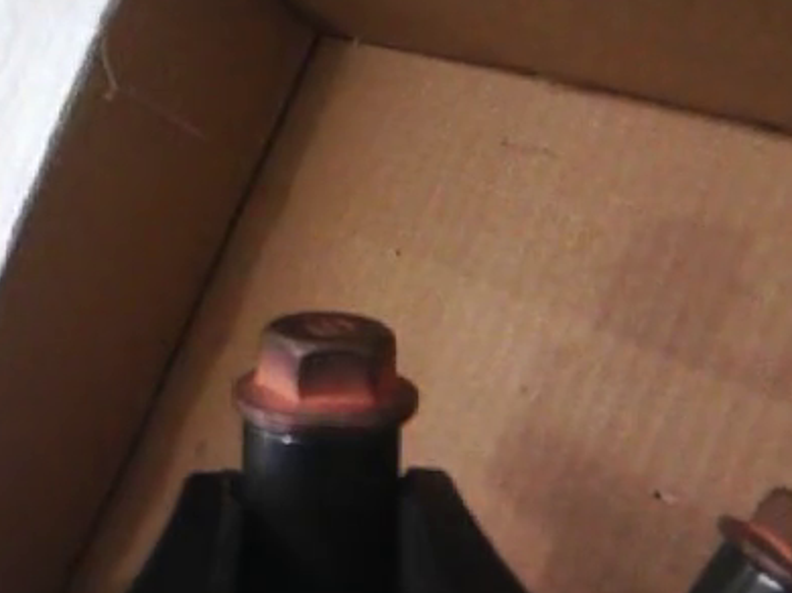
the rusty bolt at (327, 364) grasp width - 16 mm
